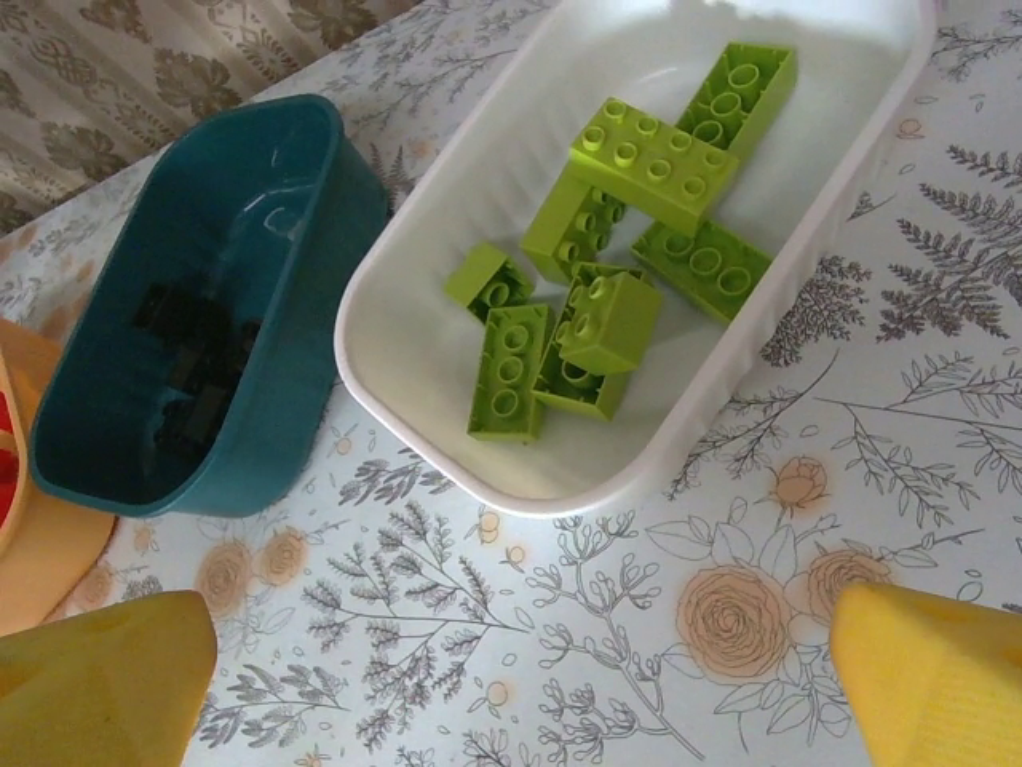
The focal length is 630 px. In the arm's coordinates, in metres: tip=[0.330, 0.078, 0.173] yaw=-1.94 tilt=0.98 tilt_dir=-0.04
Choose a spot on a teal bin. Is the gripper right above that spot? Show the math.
Teal bin: at (253, 222)
Where the gripper would land: (713, 658)
Error right in the picture: about -0.268 m
Error up in the picture: about 0.288 m
Picture right, in the arm's axes = (cos(yaw), sin(yaw)) = (cos(-1.94), sin(-1.94)) = (-0.361, -0.933)
Picture up, in the arm's axes = (-sin(yaw), cos(yaw)) = (0.933, -0.361)
Move = error right * picture right + error up * picture up = -0.268 * (-0.361, -0.933) + 0.288 * (0.933, -0.361) = (0.365, 0.146) m
Goal = tip + move = (0.330, 0.078) + (0.365, 0.146) = (0.695, 0.224) m
Length of the move = sqrt(0.365^2 + 0.146^2) = 0.393 m
Lined up (within 0.02 m)? 0.393 >= 0.02, so no
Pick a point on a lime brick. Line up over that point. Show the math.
Lime brick: at (644, 160)
Where the gripper would land: (713, 658)
Error right in the picture: about 0.010 m, after correcting for the viewing angle (in raw pixels, the point is left of the landing spot)
Error up in the picture: about 0.186 m
Picture right, in the arm's axes = (cos(yaw), sin(yaw)) = (cos(-1.94), sin(-1.94)) = (-0.361, -0.933)
Picture up, in the arm's axes = (-sin(yaw), cos(yaw)) = (0.933, -0.361)
Move = error right * picture right + error up * picture up = 0.010 * (-0.361, -0.933) + 0.186 * (0.933, -0.361) = (0.170, -0.076) m
Goal = tip + move = (0.330, 0.078) + (0.170, -0.076) = (0.500, 0.002) m
Length of the move = sqrt(0.170^2 + (-0.076)^2) = 0.186 m
Lined up before the move (within 0.02 m)? 0.186 >= 0.02, so no
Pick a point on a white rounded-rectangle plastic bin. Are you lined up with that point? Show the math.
White rounded-rectangle plastic bin: at (409, 344)
Where the gripper would land: (713, 658)
Error right in the picture: about -0.116 m
Error up in the picture: about 0.141 m
Picture right, in the arm's axes = (cos(yaw), sin(yaw)) = (cos(-1.94), sin(-1.94)) = (-0.361, -0.933)
Picture up, in the arm's axes = (-sin(yaw), cos(yaw)) = (0.933, -0.361)
Move = error right * picture right + error up * picture up = -0.116 * (-0.361, -0.933) + 0.141 * (0.933, -0.361) = (0.173, 0.057) m
Goal = tip + move = (0.330, 0.078) + (0.173, 0.057) = (0.503, 0.135) m
Length of the move = sqrt(0.173^2 + 0.057^2) = 0.182 m
Lined up (within 0.02 m)? 0.182 >= 0.02, so no
